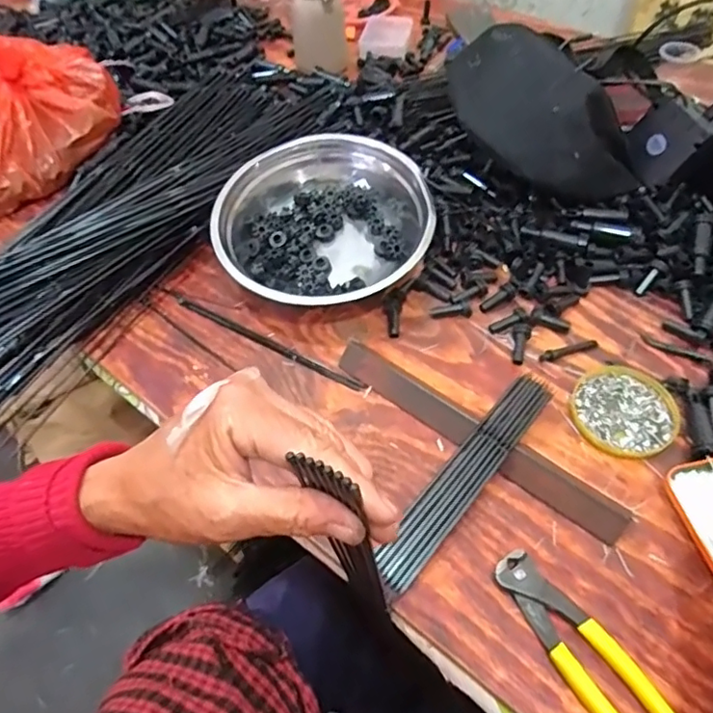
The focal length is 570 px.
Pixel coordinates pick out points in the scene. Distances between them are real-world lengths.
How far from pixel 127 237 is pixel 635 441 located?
0.52 m

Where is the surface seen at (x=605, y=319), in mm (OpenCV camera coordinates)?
(247, -37, 564)

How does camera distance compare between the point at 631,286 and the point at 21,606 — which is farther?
the point at 21,606

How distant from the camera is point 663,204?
1.990 feet

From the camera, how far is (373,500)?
0.808 feet

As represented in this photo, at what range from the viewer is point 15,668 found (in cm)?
108.9

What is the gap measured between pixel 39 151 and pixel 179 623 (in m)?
0.58

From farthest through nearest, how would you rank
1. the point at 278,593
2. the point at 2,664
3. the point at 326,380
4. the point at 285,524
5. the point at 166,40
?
the point at 2,664 > the point at 166,40 > the point at 278,593 > the point at 326,380 > the point at 285,524

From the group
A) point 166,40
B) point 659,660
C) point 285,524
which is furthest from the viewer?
point 166,40

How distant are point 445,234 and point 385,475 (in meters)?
0.29

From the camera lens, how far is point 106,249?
1.893ft

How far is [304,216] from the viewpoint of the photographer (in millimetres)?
629

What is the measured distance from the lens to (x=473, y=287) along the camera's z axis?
0.58m

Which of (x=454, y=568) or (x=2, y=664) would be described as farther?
(x=2, y=664)

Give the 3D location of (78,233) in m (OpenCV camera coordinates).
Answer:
(-0.296, -0.131, 0.595)

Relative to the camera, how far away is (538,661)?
1.270 feet

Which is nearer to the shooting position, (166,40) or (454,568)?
(454,568)

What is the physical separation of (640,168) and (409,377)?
363mm

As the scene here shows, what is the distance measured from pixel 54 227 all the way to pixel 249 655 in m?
0.49

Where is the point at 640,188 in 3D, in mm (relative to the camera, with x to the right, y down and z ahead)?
(309, -184, 615)

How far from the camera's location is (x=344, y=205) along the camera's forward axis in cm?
63.9

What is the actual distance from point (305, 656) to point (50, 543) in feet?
1.34

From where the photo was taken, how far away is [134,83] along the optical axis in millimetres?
810
